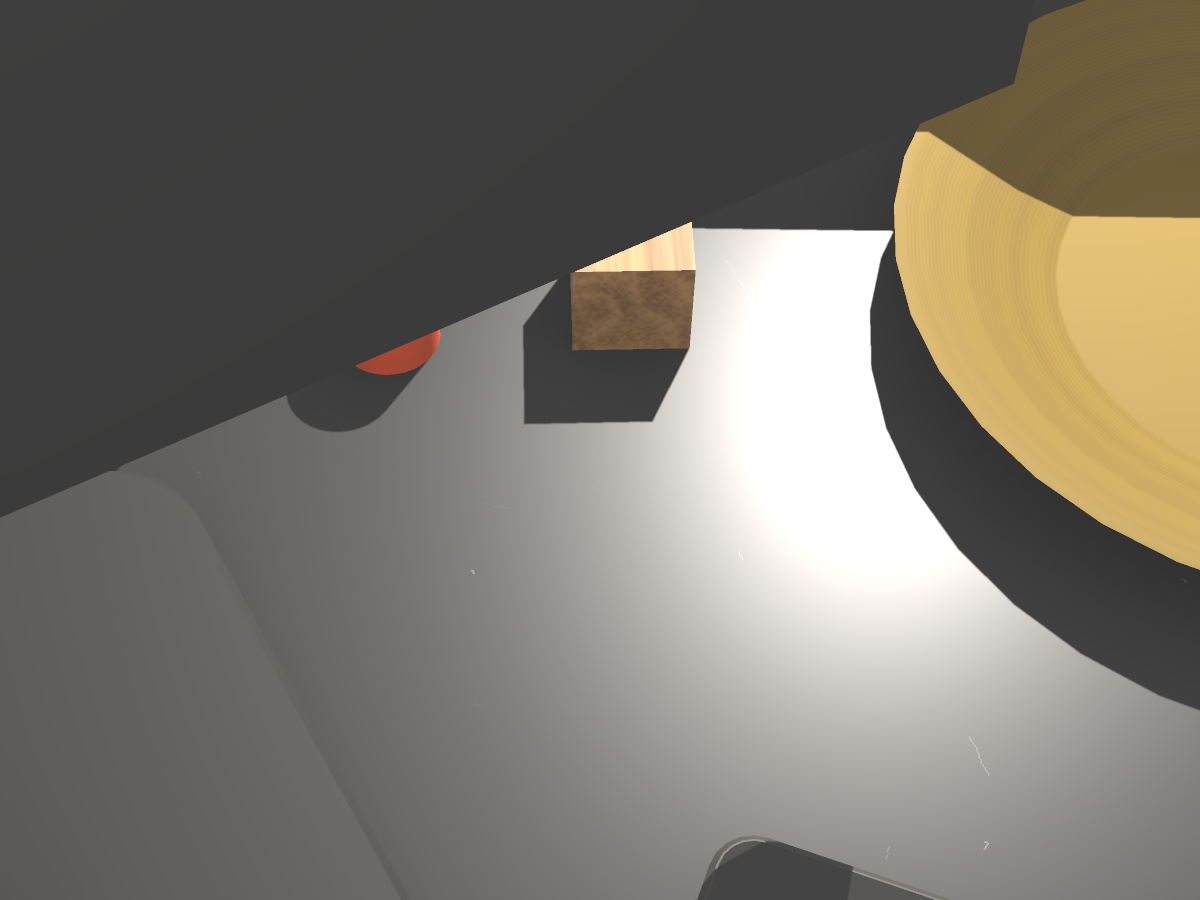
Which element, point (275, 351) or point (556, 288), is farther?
point (556, 288)

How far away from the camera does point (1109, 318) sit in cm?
50.3

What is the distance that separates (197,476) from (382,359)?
0.055 meters

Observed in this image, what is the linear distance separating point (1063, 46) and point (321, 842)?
307 millimetres

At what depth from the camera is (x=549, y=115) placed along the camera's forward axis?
0.321 meters

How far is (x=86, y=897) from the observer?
0.398 metres

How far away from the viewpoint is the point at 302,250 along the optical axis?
314mm

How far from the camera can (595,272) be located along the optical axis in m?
0.475

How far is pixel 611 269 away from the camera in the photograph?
47.5 centimetres

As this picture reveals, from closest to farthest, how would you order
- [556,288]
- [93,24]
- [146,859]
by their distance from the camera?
[93,24] < [146,859] < [556,288]

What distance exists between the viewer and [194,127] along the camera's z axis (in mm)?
282

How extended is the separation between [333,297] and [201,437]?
0.544 feet

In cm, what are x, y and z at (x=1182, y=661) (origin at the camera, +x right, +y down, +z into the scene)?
(13.6, 4.9, 44.6)

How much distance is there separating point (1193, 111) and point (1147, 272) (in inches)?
2.47

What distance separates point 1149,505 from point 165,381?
24.3 centimetres

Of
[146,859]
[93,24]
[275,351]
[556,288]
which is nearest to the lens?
[93,24]

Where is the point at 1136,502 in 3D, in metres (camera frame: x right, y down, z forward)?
(0.127, 0.012, 0.451)

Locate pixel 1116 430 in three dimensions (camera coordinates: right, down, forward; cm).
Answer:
(12.9, -0.5, 47.7)

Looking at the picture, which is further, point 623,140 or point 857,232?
point 857,232

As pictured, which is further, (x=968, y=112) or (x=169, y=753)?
(x=968, y=112)

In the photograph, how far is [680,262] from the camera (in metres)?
0.477

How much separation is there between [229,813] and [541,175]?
0.163 meters

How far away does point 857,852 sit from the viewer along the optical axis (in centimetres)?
41.6
